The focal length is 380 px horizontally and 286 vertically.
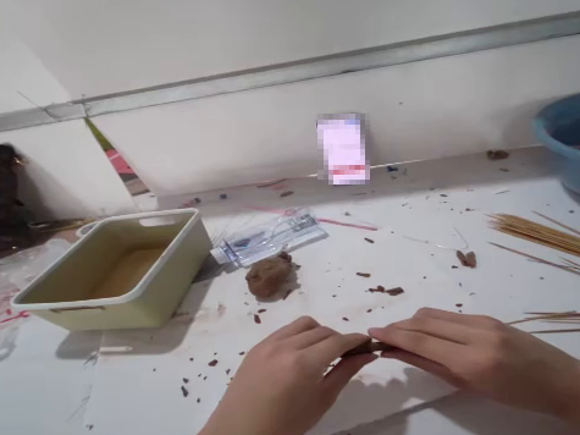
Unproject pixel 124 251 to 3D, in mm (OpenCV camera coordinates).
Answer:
(-281, 80, 657)

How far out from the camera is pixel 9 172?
0.863m

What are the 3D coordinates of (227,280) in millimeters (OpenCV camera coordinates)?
(-94, 128, 569)

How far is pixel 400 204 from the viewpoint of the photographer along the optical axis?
2.196 ft

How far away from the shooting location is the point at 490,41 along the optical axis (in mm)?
573

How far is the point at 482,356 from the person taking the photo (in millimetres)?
246

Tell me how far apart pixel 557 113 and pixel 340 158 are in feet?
1.276

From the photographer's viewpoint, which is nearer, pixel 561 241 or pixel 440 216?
pixel 561 241

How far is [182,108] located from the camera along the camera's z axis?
2.259 ft

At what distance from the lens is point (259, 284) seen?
494 mm

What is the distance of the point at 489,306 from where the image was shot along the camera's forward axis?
0.415 meters

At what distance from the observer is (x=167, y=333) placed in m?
0.489

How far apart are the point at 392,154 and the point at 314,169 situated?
0.171 m

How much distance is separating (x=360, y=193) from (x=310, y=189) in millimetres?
115

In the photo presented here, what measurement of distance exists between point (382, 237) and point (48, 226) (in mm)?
837

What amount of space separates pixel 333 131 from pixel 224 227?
0.313 metres

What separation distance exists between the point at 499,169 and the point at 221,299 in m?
0.595

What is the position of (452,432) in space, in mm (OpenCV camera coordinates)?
(140, 247, 297)

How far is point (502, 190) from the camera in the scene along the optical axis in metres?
0.650
